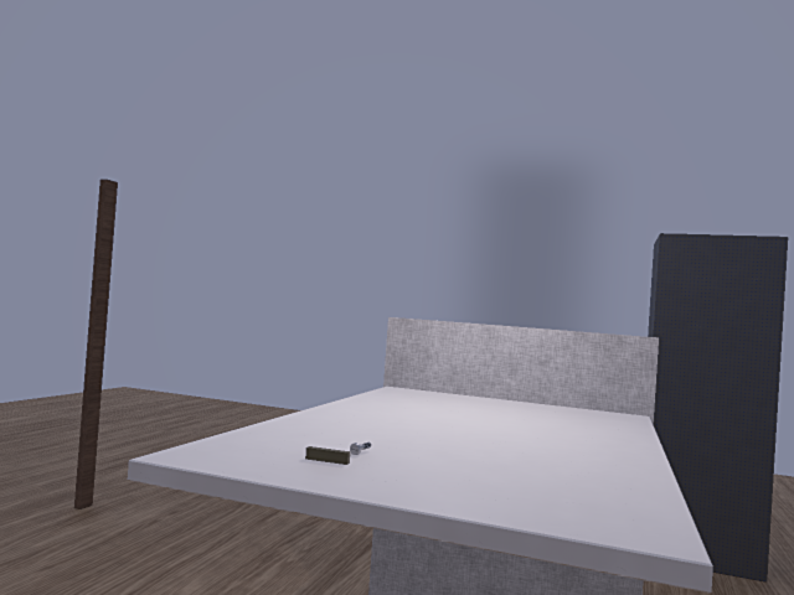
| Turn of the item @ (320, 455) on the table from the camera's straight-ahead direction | 76° |
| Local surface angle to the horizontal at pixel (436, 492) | 0° |
